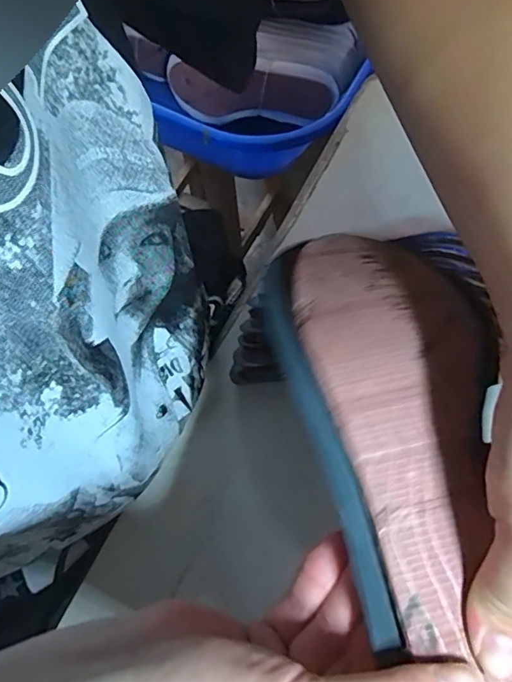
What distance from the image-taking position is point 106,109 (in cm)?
22.2

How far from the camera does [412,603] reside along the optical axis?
0.590 feet

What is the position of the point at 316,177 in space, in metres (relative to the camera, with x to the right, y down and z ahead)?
(0.061, -0.164, 0.501)

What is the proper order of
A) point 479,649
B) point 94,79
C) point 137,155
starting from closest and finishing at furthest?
1. point 479,649
2. point 94,79
3. point 137,155

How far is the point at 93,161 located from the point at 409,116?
0.473 ft

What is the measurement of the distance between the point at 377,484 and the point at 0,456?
15.7 centimetres

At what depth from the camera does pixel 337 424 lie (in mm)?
189

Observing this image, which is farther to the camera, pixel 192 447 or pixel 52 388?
pixel 192 447

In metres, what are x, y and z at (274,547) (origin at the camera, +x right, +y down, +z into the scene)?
(0.014, 0.152, 0.381)

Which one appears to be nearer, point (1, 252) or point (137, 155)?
point (1, 252)

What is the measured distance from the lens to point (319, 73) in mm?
654

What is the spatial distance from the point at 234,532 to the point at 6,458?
0.688 ft

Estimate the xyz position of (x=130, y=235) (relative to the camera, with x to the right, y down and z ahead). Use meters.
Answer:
(-0.066, -0.056, 0.268)

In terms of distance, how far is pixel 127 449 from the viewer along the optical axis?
303mm

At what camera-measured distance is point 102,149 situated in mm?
235

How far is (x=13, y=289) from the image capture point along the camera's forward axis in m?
0.195

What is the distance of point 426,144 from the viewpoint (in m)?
0.204

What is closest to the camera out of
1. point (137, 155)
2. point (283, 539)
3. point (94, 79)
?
point (94, 79)

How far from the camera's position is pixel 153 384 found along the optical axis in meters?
0.334

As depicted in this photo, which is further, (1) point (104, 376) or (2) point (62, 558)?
(2) point (62, 558)

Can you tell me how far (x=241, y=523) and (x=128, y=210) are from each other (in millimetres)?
250

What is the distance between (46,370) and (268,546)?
0.224 meters

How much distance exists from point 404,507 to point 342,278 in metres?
0.099
